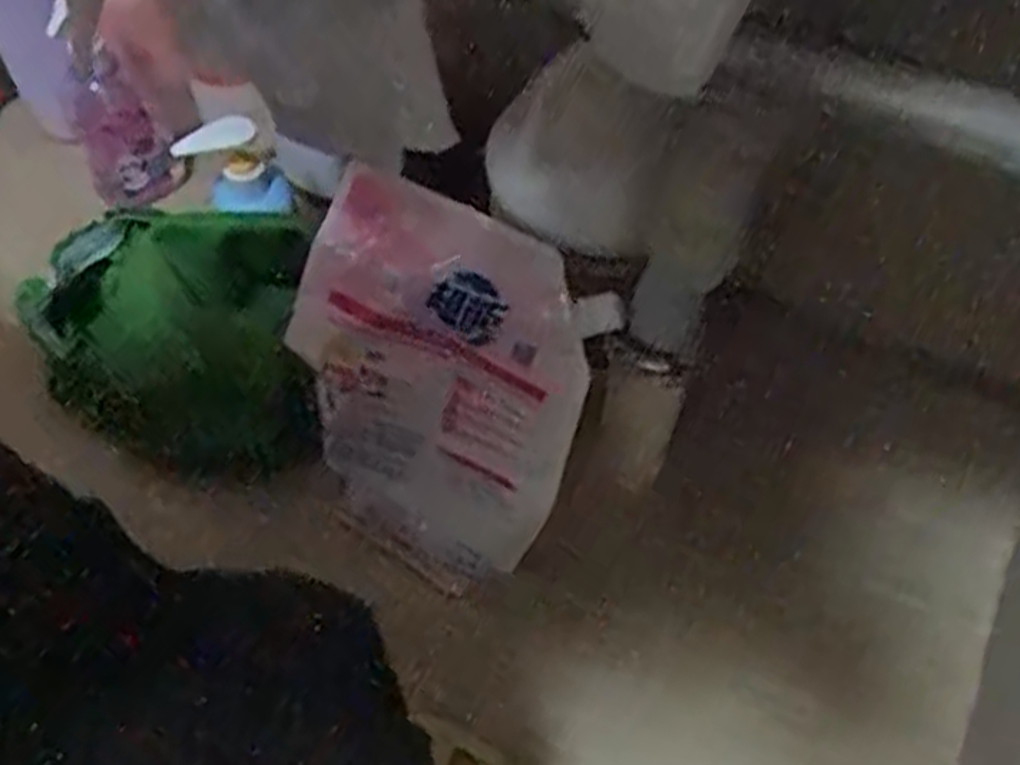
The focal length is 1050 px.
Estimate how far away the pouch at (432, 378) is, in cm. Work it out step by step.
Edge pixels: (500, 222), (367, 536)
True size ≈ 21.6 cm
Size in pixels = √((500 - 367)² + (536 - 222)²) = 341 px
Depth = focal length × true size / size in pixels = 1050 × 21.6 / 341 = 66.5 cm
